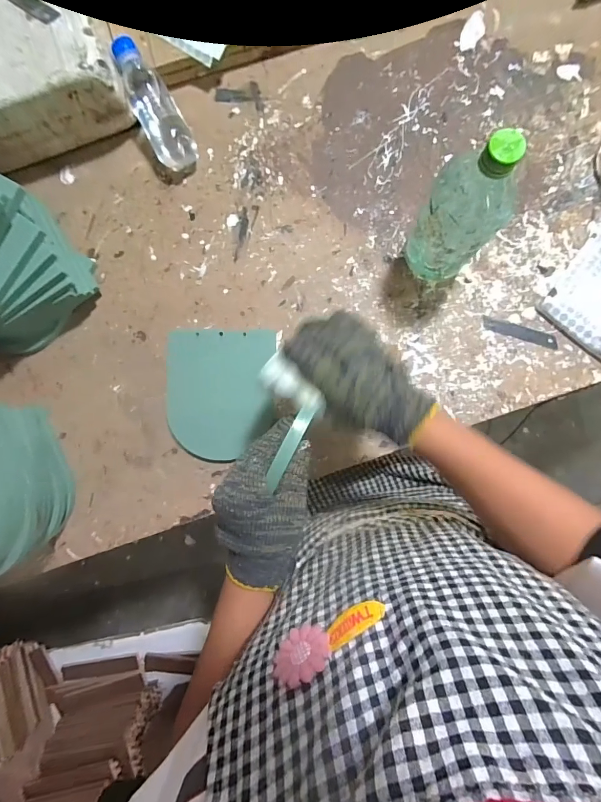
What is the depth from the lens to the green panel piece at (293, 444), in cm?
32.9
